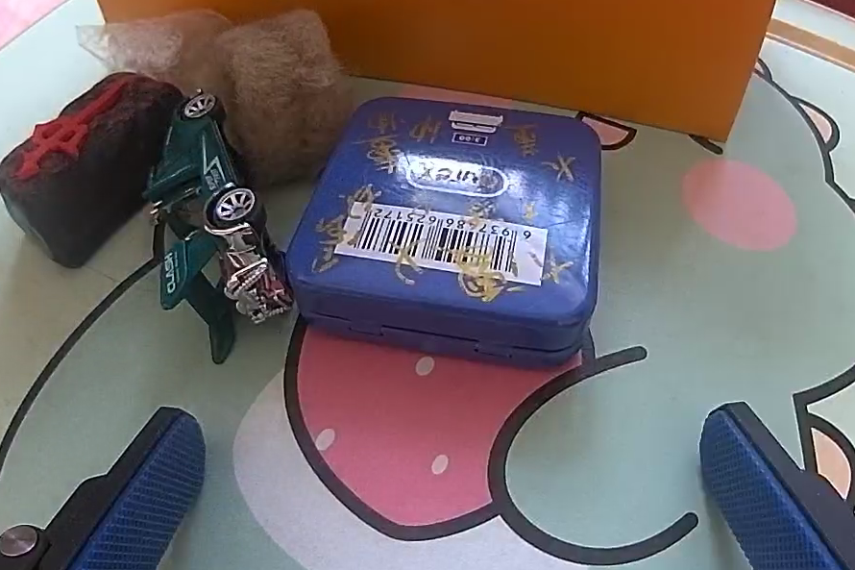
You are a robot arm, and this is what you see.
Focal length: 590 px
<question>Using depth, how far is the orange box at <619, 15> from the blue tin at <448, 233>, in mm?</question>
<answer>Around 75 millimetres</answer>
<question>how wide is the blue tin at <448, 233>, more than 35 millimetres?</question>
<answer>Yes</answer>
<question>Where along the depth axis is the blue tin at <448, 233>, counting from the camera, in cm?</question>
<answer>Around 12.1 centimetres</answer>
